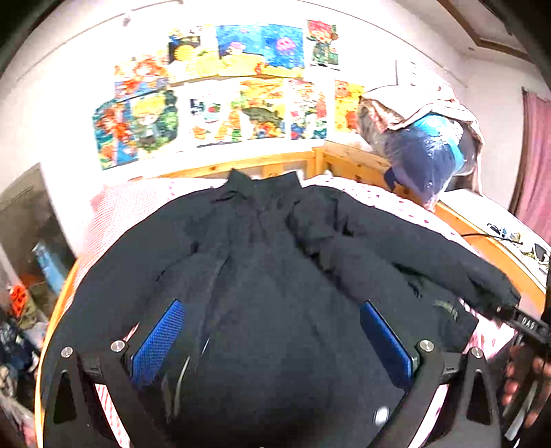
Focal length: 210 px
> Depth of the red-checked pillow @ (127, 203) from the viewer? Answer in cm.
~45 cm
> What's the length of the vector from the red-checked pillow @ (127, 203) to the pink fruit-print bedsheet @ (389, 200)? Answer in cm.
~74 cm
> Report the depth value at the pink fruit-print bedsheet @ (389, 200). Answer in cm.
~57 cm
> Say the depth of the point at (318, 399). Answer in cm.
~14 cm
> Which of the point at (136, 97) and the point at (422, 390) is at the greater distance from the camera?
the point at (136, 97)
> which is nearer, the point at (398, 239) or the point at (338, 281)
the point at (338, 281)
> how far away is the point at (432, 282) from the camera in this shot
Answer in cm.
~28 cm
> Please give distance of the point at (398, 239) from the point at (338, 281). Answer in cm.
~16 cm
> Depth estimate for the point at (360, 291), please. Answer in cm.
~25 cm
